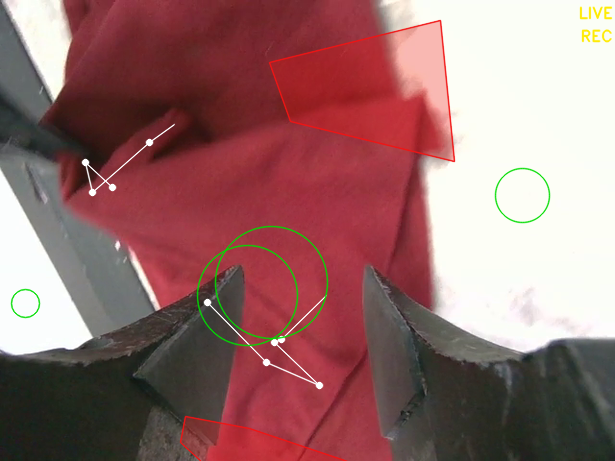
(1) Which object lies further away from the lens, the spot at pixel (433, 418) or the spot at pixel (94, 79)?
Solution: The spot at pixel (94, 79) is deeper.
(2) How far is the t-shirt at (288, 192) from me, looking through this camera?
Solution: The camera is 7.8 in from the t-shirt at (288, 192).
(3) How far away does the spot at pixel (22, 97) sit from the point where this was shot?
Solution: Roughly 12.2 in.
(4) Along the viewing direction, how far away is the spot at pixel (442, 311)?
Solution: Depth: 7.8 in.
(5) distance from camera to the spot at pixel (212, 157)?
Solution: Looks like 7.4 in.
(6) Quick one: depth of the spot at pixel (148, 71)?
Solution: 7.3 in.
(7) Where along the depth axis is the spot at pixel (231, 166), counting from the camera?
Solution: Looks like 7.4 in.
